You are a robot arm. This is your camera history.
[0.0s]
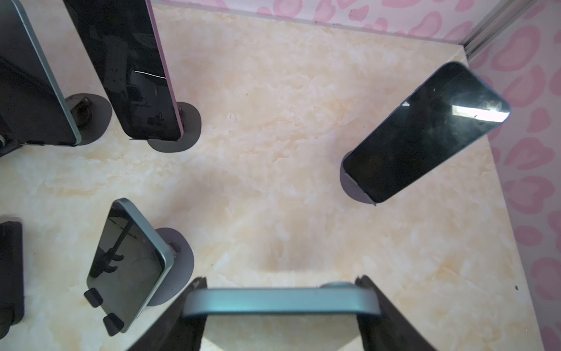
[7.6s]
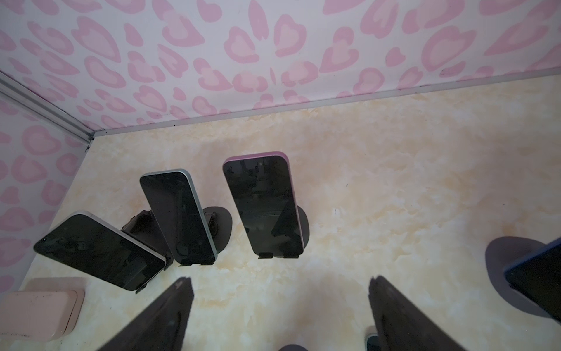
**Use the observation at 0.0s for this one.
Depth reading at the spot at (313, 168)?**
Roughly 309 mm

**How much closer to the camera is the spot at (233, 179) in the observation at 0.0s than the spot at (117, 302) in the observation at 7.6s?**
52 mm

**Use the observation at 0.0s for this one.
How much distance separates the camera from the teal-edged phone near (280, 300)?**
Roughly 62 mm

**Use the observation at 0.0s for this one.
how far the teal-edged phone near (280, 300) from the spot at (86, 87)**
Roughly 433 mm

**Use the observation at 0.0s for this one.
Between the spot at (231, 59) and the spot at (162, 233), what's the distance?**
Roughly 292 mm

